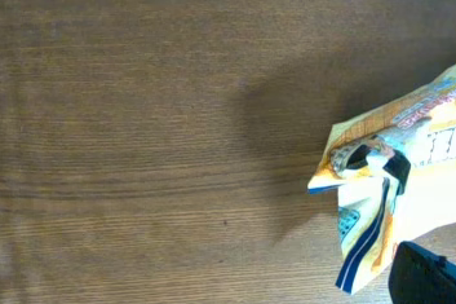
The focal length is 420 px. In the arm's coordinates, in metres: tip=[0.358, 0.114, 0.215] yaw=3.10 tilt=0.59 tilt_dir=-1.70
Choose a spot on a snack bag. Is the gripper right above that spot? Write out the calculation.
Snack bag: pixel (442, 159)
Where the gripper would land: (166, 203)
Offset right in the image ~ 0.196 m
Offset up in the image ~ 0.035 m
Image right, in the arm's axes = (cos(yaw), sin(yaw)) = (cos(3.10), sin(3.10)) = (-0.999, 0.042)
Image up, in the arm's axes = (-sin(yaw), cos(yaw)) = (-0.042, -0.999)
Move = offset right * image right + offset up * image up = 0.196 * (-0.999, 0.042) + 0.035 * (-0.042, -0.999) = (-0.197, -0.027) m
New position = tip + move = (0.358, 0.114) + (-0.197, -0.027) = (0.161, 0.087) m
Distance to move = sqrt((-0.197)**2 + (-0.027)**2) = 0.199 m
Lined up (within 0.02 m)? 0.199 >= 0.02, so no
